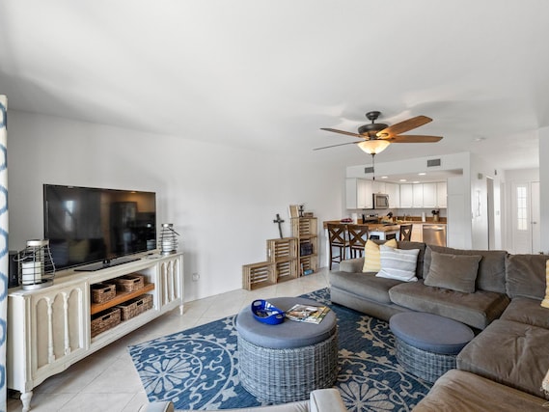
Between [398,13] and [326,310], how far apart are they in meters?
2.06

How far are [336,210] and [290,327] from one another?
4722 mm

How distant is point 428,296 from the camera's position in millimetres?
2593

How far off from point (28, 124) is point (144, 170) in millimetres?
1145

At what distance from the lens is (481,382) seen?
1.36 meters

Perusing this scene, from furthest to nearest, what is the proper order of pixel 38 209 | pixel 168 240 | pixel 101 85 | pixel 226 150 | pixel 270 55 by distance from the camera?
pixel 226 150 → pixel 168 240 → pixel 38 209 → pixel 101 85 → pixel 270 55

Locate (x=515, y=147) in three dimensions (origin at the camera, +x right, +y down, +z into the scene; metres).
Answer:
(4.02, -0.98, 4.39)

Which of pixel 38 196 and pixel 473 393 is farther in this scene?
pixel 38 196

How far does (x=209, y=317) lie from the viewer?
3343 millimetres

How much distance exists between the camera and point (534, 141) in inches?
159

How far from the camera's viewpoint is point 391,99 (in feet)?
8.14

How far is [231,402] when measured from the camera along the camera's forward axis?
188cm

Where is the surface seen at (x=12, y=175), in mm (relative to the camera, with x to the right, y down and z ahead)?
(-2417, -286, 2636)

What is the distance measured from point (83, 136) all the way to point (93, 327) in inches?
78.5

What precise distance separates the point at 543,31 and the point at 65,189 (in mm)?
3555

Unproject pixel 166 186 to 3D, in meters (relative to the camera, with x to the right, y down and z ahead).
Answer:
(-1.45, -0.26, 3.77)

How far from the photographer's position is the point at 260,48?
5.65ft

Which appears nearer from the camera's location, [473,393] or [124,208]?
[473,393]

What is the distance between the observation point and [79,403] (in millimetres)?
1963

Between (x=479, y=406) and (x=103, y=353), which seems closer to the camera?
(x=479, y=406)

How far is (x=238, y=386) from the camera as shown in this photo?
205 centimetres

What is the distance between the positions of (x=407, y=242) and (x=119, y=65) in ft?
11.7

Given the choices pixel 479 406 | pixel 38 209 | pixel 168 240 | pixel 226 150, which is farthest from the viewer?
pixel 226 150
